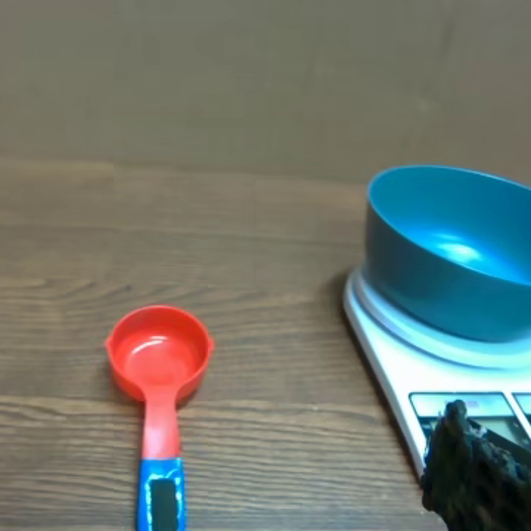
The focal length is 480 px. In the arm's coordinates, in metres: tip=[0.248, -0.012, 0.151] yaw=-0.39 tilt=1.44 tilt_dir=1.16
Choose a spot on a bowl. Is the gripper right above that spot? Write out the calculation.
Bowl: at (491, 260)
Going straight down, the gripper lands: below the image
Error right in the image ≈ 0.251 m
Error up in the image ≈ 0.272 m
Image right, in the arm's axes = (cos(yaw), sin(yaw)) = (cos(-0.39), sin(-0.39)) = (0.925, -0.380)
Image up, in the arm's axes = (-sin(yaw), cos(yaw)) = (0.380, 0.925)
Move = error right * image right + error up * image up = 0.251 * (0.925, -0.380) + 0.272 * (0.380, 0.925) = (0.336, 0.156) m
New position = tip + move = (0.248, -0.012) + (0.336, 0.156) = (0.584, 0.144) m
Length of the move = sqrt(0.336^2 + 0.156^2) = 0.370 m
Lined up (within 0.02 m)? 0.370 >= 0.02, so no
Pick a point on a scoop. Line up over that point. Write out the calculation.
Scoop: at (160, 345)
Going straight down, the gripper lands: below the image
Error right in the image ≈ -0.014 m
Error up in the image ≈ 0.181 m
Image right, in the arm's axes = (cos(yaw), sin(yaw)) = (cos(-0.39), sin(-0.39)) = (0.925, -0.380)
Image up, in the arm's axes = (-sin(yaw), cos(yaw)) = (0.380, 0.925)
Move = error right * image right + error up * image up = -0.014 * (0.925, -0.380) + 0.181 * (0.380, 0.925) = (0.056, 0.173) m
New position = tip + move = (0.248, -0.012) + (0.056, 0.173) = (0.304, 0.161) m
Length of the move = sqrt(0.056^2 + 0.173^2) = 0.182 m
Lined up to begin with (within 0.02 m)? 0.182 >= 0.02, so no
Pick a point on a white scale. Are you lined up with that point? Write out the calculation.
White scale: at (530, 393)
Going straight down, the gripper lands: below the image
Error right in the image ≈ 0.229 m
Error up in the image ≈ 0.153 m
Image right, in the arm's axes = (cos(yaw), sin(yaw)) = (cos(-0.39), sin(-0.39)) = (0.925, -0.380)
Image up, in the arm's axes = (-sin(yaw), cos(yaw)) = (0.380, 0.925)
Move = error right * image right + error up * image up = 0.229 * (0.925, -0.380) + 0.153 * (0.380, 0.925) = (0.270, 0.055) m
New position = tip + move = (0.248, -0.012) + (0.270, 0.055) = (0.518, 0.043) m
Length of the move = sqrt(0.270^2 + 0.055^2) = 0.276 m
Lined up (within 0.02 m)? 0.276 >= 0.02, so no
